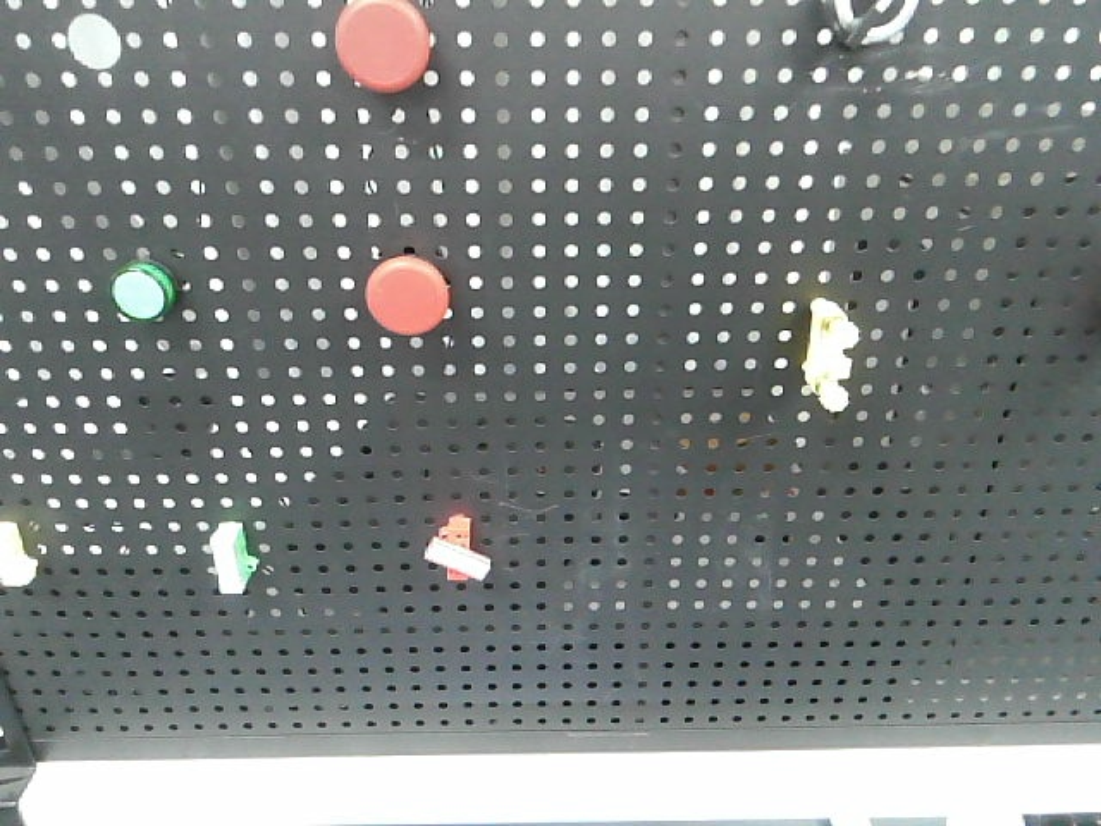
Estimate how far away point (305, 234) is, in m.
0.41
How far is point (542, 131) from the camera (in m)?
0.39
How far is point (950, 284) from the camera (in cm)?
43.0
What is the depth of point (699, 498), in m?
0.48
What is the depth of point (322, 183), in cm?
39.6
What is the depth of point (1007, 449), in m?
0.47
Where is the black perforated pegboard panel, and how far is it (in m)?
(403, 376), 0.440 m
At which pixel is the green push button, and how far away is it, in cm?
(141, 291), 40.6 cm
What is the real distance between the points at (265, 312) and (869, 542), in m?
0.36
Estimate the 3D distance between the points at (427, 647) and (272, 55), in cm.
34.1
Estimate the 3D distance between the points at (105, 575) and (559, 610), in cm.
26.7
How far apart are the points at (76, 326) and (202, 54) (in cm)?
15.1
